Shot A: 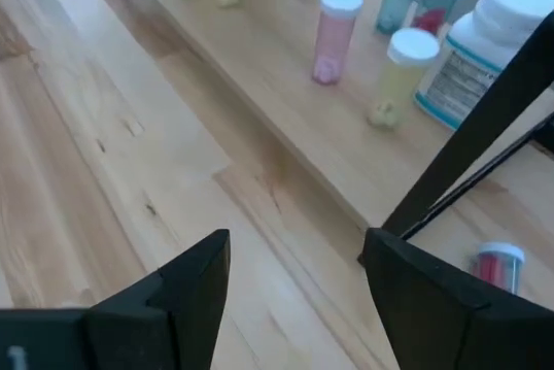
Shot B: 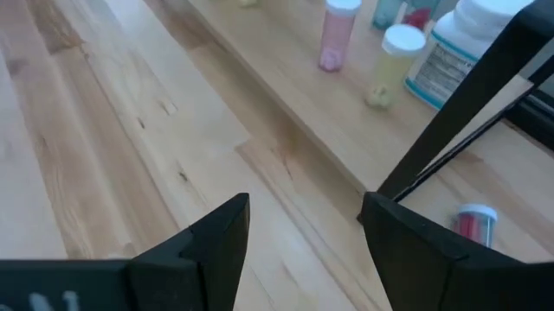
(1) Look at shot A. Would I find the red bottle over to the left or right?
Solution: right
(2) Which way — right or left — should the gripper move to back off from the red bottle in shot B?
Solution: left
